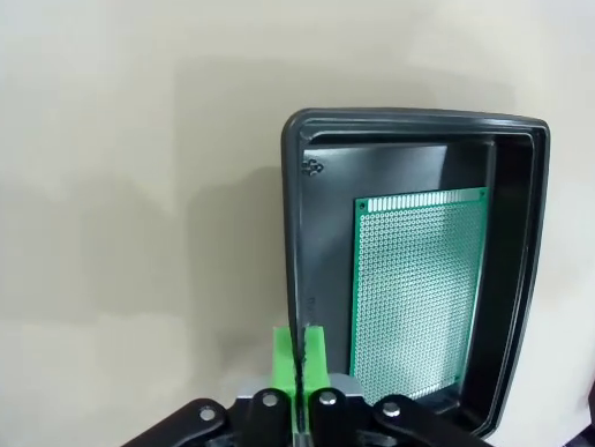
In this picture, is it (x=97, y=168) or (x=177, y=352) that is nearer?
(x=97, y=168)

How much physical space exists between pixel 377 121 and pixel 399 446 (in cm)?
9.5

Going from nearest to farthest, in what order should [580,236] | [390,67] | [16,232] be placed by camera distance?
[16,232] < [390,67] < [580,236]

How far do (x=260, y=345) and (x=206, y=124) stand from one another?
0.103m

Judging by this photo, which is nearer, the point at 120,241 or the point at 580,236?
the point at 120,241

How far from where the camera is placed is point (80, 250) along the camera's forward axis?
5.81 inches

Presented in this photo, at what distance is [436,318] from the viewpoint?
0.188 m

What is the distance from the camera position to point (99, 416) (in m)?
0.168

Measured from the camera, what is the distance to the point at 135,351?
6.57 inches

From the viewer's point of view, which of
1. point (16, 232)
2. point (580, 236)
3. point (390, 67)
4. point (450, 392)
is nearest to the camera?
point (16, 232)

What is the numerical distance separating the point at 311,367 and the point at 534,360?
256 millimetres

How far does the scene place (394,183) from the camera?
162mm

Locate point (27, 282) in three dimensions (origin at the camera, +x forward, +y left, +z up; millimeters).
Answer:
(142, 110, -24)

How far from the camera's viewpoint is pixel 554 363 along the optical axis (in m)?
0.300

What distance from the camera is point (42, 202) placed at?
0.137 metres

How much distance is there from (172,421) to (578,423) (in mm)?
515

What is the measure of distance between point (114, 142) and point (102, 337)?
83 mm

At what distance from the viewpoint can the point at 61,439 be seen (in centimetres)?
16.3

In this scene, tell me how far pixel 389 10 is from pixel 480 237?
114 millimetres

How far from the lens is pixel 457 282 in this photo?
187mm

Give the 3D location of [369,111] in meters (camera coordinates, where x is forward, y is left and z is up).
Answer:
(0.124, -0.022, 0.035)

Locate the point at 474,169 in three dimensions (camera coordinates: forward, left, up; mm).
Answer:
(175, -80, 25)

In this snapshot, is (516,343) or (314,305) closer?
(314,305)
